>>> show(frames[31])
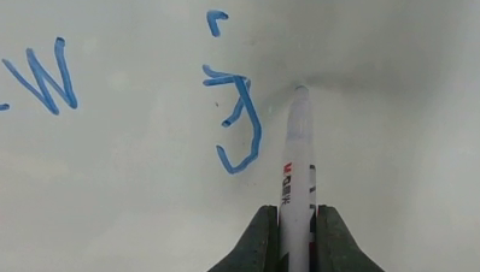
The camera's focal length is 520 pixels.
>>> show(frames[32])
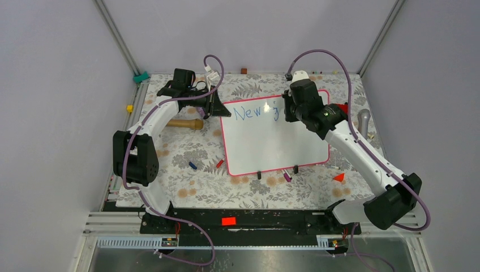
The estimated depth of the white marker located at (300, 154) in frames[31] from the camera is 0.15 m.
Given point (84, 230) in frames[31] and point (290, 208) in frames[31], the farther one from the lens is point (84, 230) in frames[31].
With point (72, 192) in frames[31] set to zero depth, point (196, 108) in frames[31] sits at -0.05 m.
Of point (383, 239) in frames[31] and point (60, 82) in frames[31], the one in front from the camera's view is point (60, 82) in frames[31].
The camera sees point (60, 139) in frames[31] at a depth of 0.22 m.
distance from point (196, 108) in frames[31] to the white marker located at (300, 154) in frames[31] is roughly 0.06 m
